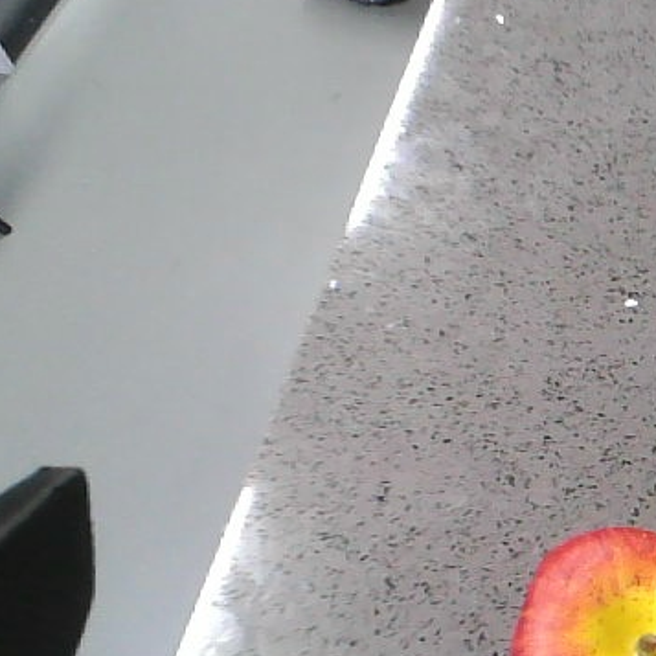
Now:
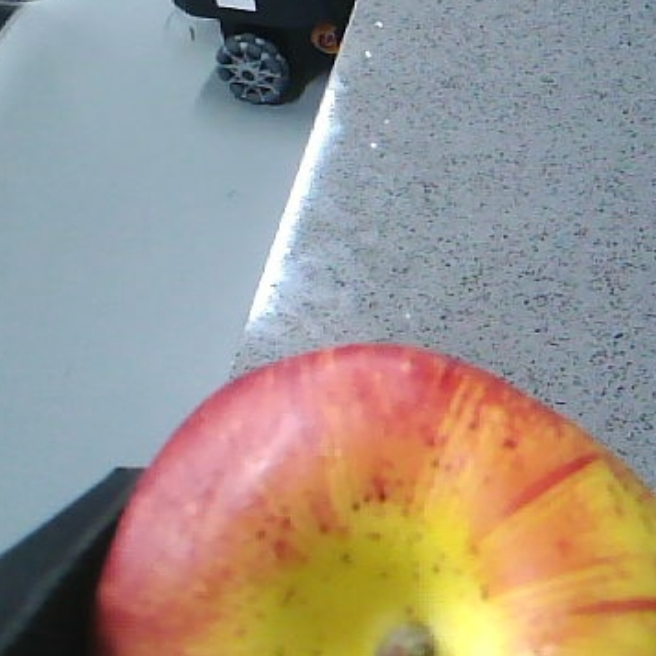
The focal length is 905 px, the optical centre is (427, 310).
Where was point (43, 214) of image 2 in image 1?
[152, 112]
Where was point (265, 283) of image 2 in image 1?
[376, 165]
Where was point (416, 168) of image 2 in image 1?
[546, 44]
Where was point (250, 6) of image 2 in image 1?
out of view
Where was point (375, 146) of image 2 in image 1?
[502, 19]
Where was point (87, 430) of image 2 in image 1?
[190, 327]
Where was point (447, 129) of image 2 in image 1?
[583, 2]
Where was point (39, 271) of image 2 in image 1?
[147, 168]
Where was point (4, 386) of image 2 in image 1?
[113, 280]
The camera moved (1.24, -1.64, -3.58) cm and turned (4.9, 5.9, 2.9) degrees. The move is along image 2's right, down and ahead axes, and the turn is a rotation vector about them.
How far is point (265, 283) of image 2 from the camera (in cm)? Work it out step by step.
Same point in image 1: (376, 165)
Lens distortion: small
Corrected for the turn = (376, 165) rotated by (-4.9, -5.9, -2.9) degrees = (277, 247)
Disparity in y = 247 - 283 = -36 px
Pixels from centre = 247 - 310 = -63 px
Depth = (focal length * move down - pixels from centre * move ahead) / disparity = (905 * (-1.64) - (-63) * (-3.58)) / (-36) = (-1484.2 - 225.54) / (-36) = -1709.74 / (-36) = 47.5 cm
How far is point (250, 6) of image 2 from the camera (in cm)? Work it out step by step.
Same point in image 1: out of view, so can't triangulate
Depth: about 179.0 cm
